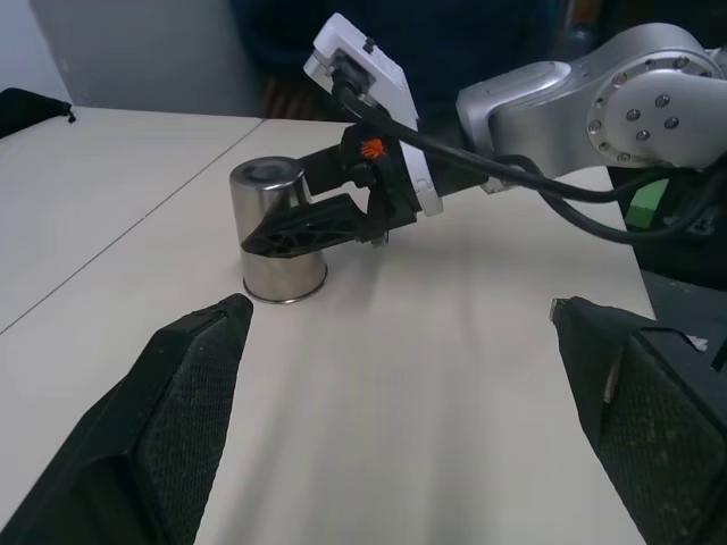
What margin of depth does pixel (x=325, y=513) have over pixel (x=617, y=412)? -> ~11.4 centimetres
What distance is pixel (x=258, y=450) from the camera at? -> ~21.4 centimetres
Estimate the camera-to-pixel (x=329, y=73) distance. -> ~21.9 centimetres
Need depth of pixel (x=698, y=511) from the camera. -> ~6.0 centimetres
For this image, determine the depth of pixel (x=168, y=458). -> ~6.4 centimetres
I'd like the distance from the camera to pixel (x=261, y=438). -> ~21.9 centimetres
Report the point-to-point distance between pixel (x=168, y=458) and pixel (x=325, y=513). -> ~14.7 centimetres
